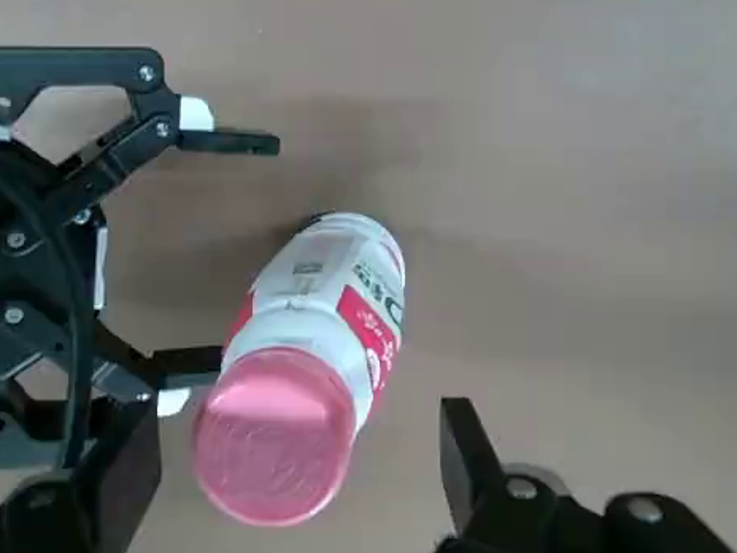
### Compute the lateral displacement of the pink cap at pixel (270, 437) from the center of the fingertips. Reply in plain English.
The side offset from the fingertips to the pink cap at pixel (270, 437) works out to 7 millimetres to the left.

